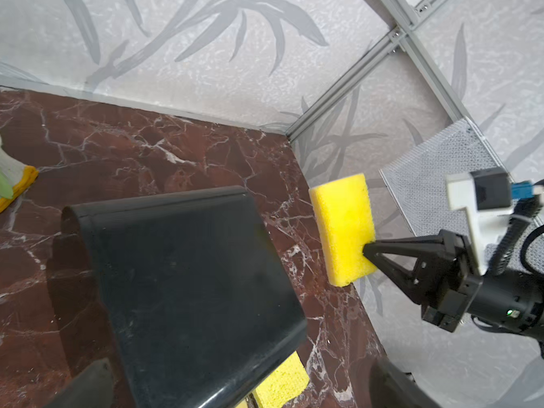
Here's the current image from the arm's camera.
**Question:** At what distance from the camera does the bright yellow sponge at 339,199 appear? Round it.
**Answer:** Approx. 13 inches

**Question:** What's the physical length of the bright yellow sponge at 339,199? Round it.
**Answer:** Approx. 5 inches

